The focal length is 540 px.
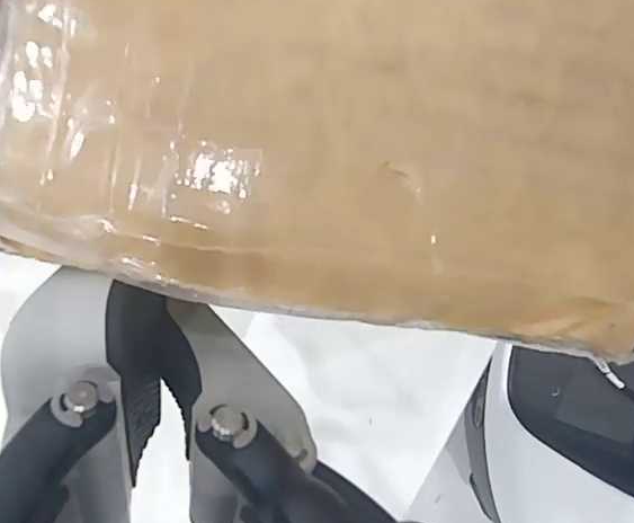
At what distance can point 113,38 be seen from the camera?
7.7cm

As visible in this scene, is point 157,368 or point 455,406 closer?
point 157,368

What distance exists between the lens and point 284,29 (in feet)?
0.28

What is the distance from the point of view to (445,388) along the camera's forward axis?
0.898ft

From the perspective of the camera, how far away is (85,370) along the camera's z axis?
85mm

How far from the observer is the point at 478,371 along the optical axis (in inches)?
10.78

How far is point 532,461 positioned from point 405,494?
347 millimetres

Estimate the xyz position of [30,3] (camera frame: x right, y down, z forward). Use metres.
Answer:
(-0.043, -0.041, 0.076)

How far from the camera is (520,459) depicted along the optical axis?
577 millimetres

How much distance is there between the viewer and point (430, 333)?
0.28 meters

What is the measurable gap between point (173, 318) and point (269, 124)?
4.5 centimetres

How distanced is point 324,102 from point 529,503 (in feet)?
1.91

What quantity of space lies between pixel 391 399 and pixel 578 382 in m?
0.43

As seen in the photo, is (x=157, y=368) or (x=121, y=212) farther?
(x=157, y=368)

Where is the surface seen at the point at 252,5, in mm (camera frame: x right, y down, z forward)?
(-9, -39, 84)

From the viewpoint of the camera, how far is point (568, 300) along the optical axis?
0.368 feet

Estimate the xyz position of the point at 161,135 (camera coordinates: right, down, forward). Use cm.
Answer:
(-2.3, -1.9, 8.0)

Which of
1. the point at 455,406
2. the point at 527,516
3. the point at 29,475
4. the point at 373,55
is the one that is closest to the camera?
the point at 29,475

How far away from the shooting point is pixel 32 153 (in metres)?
0.08

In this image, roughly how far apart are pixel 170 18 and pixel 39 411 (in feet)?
0.21

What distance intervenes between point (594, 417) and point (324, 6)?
642mm

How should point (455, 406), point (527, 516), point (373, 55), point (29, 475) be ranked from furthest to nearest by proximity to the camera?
point (527, 516)
point (455, 406)
point (373, 55)
point (29, 475)

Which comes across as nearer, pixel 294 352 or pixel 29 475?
pixel 29 475
